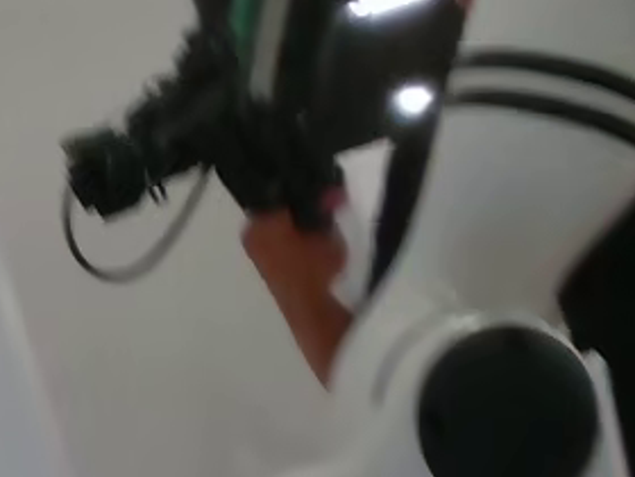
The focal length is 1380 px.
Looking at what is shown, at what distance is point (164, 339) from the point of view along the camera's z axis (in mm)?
1911

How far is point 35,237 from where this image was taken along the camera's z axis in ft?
6.25

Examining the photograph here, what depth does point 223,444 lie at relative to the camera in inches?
74.64

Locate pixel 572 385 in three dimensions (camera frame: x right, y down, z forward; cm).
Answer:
(8.6, 5.0, 48.6)

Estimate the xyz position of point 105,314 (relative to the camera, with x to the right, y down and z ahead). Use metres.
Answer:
(-0.293, 0.105, 1.902)

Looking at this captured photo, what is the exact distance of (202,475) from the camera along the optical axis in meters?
1.88

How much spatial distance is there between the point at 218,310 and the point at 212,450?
0.651 feet

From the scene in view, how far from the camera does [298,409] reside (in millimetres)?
1932

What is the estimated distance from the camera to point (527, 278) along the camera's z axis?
0.53m

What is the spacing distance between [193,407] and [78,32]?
0.57 meters

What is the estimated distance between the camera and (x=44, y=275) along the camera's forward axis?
74.64 inches

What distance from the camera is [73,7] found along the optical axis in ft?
6.55

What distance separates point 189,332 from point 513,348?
1457 mm

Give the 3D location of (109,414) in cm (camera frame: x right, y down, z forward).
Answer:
(-28.2, 24.2, 186.9)

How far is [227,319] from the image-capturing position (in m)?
1.94

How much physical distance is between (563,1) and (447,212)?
86 millimetres
